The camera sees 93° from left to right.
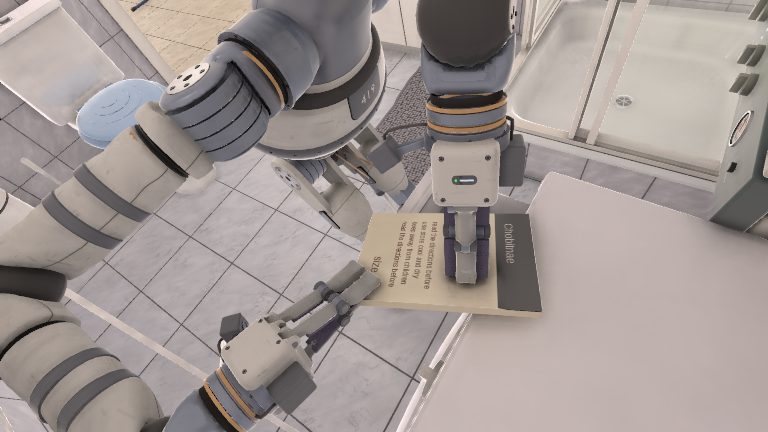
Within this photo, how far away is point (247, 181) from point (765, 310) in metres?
1.822

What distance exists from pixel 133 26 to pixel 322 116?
1953 millimetres

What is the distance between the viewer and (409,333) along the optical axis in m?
1.262

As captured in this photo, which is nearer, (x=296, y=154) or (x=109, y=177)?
(x=109, y=177)

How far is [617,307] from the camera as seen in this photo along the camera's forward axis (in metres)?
0.394

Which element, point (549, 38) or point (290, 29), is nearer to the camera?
point (290, 29)

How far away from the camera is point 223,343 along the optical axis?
3.760ft

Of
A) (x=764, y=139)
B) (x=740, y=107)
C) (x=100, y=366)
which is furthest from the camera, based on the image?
(x=740, y=107)

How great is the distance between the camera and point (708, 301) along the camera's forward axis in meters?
0.379

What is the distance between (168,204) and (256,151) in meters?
0.509

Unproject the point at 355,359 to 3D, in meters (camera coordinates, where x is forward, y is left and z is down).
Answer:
(1.252, 0.097, 0.490)

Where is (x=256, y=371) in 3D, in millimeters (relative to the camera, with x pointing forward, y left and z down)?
(319, 111, 136)

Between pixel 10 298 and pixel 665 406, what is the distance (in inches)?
25.15

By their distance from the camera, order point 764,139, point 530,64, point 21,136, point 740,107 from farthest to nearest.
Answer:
point 21,136 → point 530,64 → point 740,107 → point 764,139

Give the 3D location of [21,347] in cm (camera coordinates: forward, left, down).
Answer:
(33.9, 33.6, 12.2)

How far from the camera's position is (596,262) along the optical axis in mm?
424

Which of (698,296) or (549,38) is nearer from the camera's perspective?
(698,296)

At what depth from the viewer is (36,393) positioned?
319mm

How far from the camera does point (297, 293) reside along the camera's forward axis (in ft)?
4.701

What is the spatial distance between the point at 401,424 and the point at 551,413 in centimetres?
26.9

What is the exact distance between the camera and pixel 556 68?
1.680m

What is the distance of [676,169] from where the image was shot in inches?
44.38

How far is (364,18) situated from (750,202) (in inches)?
20.07
